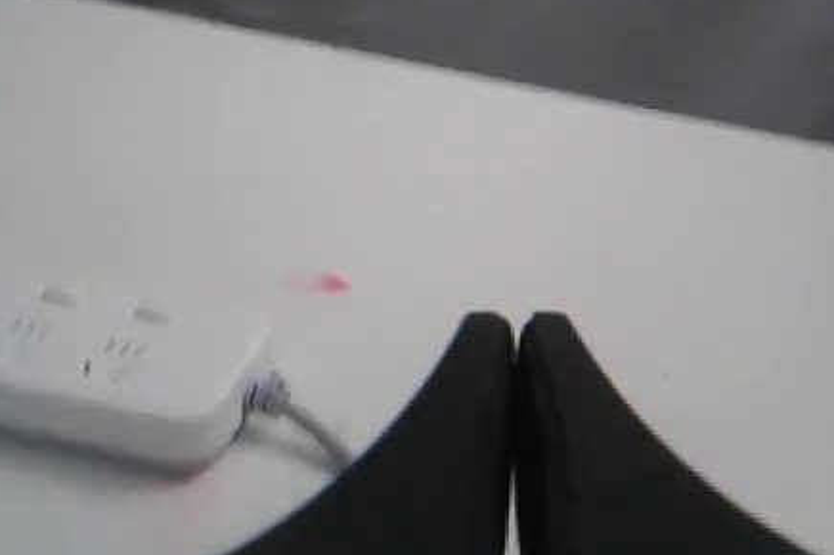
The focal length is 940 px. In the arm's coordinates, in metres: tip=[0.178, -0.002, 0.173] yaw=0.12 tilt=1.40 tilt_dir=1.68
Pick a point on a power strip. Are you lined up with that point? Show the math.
Power strip: pixel (104, 368)
Spot straight below the gripper: below the picture
Gap right in the picture ≈ -0.142 m
Gap up in the picture ≈ 0.196 m
Picture right, in the arm's axes = (cos(yaw), sin(yaw)) = (cos(0.12), sin(0.12)) = (0.993, 0.120)
Picture up, in the arm's axes = (-sin(yaw), cos(yaw)) = (-0.120, 0.993)
Move = gap right * picture right + gap up * picture up = -0.142 * (0.993, 0.120) + 0.196 * (-0.120, 0.993) = (-0.165, 0.178) m
New position = tip + move = (0.178, -0.002) + (-0.165, 0.178) = (0.013, 0.176) m
Length of the move = sqrt((-0.165)^2 + 0.178^2) = 0.243 m
Lined up (within 0.02 m)? 0.243 >= 0.02, so no
